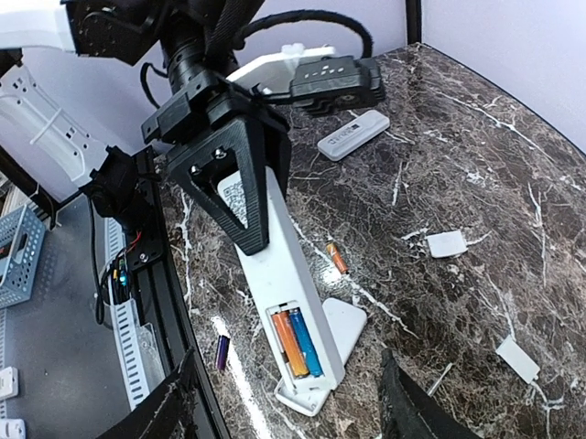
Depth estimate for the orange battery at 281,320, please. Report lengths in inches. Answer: 7.3 inches
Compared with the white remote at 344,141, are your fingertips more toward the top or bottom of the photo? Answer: bottom
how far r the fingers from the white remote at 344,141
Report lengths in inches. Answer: 17.2 inches
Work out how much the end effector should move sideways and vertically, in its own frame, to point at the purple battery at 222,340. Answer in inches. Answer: 3.0 inches to the left; 7.9 inches down
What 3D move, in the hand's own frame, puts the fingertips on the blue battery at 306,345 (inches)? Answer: 0.5 inches to the right; 2.3 inches down; 2.6 inches forward
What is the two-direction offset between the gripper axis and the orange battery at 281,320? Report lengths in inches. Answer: 0.1 inches to the left; 1.9 inches down
